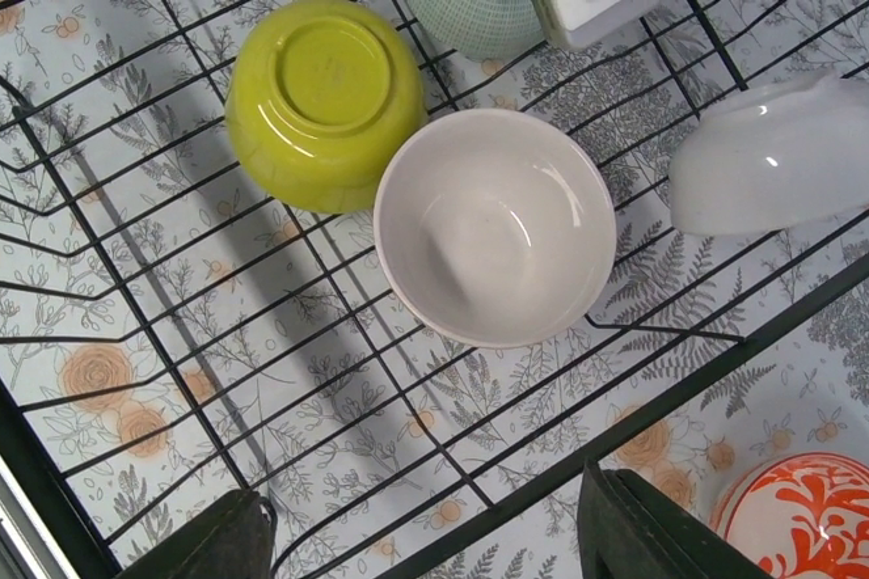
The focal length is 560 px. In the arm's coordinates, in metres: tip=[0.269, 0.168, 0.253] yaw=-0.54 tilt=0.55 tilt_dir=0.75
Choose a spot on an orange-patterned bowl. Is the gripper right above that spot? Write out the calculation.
Orange-patterned bowl: pixel (810, 516)
Spot straight below the gripper: (359, 409)
Gap right in the picture ≈ 0.279 m
Gap up in the picture ≈ -0.069 m
Picture right, in the arm's axes = (cos(yaw), sin(yaw)) = (cos(-0.54), sin(-0.54)) = (0.858, -0.514)
Picture up, in the arm's axes = (-sin(yaw), cos(yaw)) = (0.514, 0.858)
Move = gap right × picture right + gap up × picture up = 0.279 × (0.858, -0.514) + (-0.069) × (0.514, 0.858) = (0.204, -0.203) m
Goal = tip + move = (0.269, 0.168) + (0.204, -0.203) = (0.473, -0.035) m
Length of the move = √(0.204² + (-0.203)²) = 0.288 m
Lined up (within 0.02 m)? 0.288 ≥ 0.02, so no
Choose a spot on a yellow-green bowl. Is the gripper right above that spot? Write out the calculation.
Yellow-green bowl: pixel (324, 101)
Spot straight below the gripper: (359, 409)
Gap right in the picture ≈ -0.020 m
Gap up in the picture ≈ 0.155 m
Picture right, in the arm's axes = (cos(yaw), sin(yaw)) = (cos(-0.54), sin(-0.54)) = (0.858, -0.514)
Picture up, in the arm's axes = (-sin(yaw), cos(yaw)) = (0.514, 0.858)
Move = gap right × picture right + gap up × picture up = -0.020 × (0.858, -0.514) + 0.155 × (0.514, 0.858) = (0.063, 0.143) m
Goal = tip + move = (0.269, 0.168) + (0.063, 0.143) = (0.332, 0.311) m
Length of the move = √(0.063² + 0.143²) = 0.156 m
Lined up (within 0.02 m)? 0.156 ≥ 0.02, so no
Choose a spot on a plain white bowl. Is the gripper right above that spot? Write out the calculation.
Plain white bowl: pixel (494, 219)
Spot straight below the gripper: (359, 409)
Gap right in the picture ≈ 0.074 m
Gap up in the picture ≈ 0.107 m
Picture right, in the arm's axes = (cos(yaw), sin(yaw)) = (cos(-0.54), sin(-0.54)) = (0.858, -0.514)
Picture up, in the arm's axes = (-sin(yaw), cos(yaw)) = (0.514, 0.858)
Move = gap right × picture right + gap up × picture up = 0.074 × (0.858, -0.514) + 0.107 × (0.514, 0.858) = (0.118, 0.054) m
Goal = tip + move = (0.269, 0.168) + (0.118, 0.054) = (0.387, 0.222) m
Length of the move = √(0.118² + 0.054²) = 0.130 m
Lined up (within 0.02 m)? 0.130 ≥ 0.02, so no
